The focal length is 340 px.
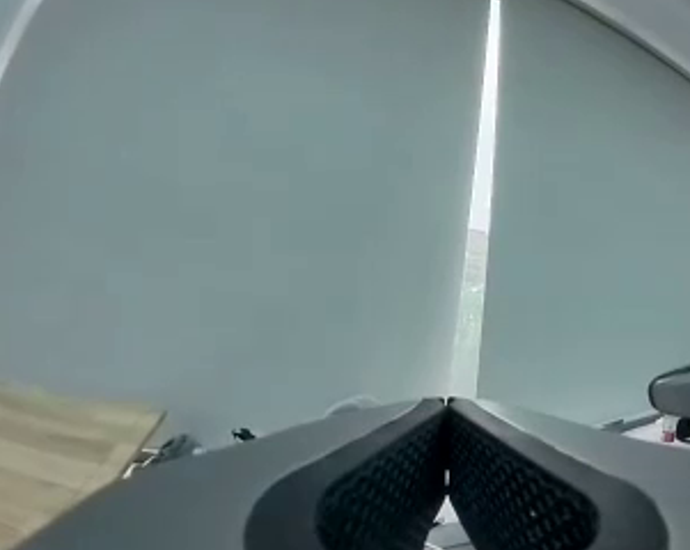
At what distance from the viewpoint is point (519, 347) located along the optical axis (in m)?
1.123

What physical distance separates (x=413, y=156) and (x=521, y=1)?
95.2 centimetres

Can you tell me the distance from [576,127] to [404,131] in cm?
77.3

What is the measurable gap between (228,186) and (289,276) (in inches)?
12.63

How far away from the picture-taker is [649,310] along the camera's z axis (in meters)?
1.215

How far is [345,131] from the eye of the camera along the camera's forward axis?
106.2 centimetres

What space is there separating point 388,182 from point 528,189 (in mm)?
529

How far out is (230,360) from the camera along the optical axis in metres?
1.043

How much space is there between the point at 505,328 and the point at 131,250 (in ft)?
3.944

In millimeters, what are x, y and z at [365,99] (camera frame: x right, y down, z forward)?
(48, -578, 1066)

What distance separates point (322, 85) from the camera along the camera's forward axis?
3.434 feet

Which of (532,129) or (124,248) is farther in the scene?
(532,129)

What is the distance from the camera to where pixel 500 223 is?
1.102 metres

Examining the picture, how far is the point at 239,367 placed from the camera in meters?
1.046

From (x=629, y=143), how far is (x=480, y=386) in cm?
131.7

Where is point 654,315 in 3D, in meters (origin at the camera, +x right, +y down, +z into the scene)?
(1.416, 0.243, 1.219)

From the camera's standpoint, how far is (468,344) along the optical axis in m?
1.137

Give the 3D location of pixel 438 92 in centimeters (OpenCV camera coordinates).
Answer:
(31.2, -65.1, 109.5)

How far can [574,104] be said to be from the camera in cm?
113.5
